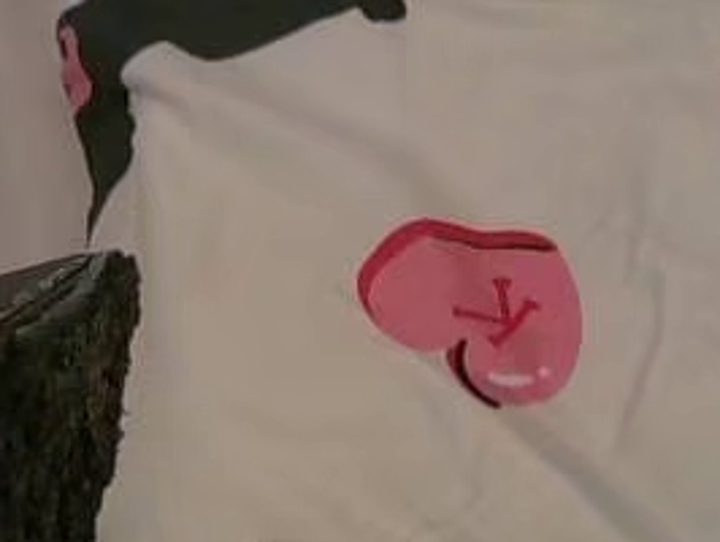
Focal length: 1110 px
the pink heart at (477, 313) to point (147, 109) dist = 6 inches
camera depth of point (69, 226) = 18 inches
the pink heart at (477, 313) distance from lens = 14 inches
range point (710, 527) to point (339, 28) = 9 inches
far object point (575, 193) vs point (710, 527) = Point (575, 193)
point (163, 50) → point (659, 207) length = 8 inches
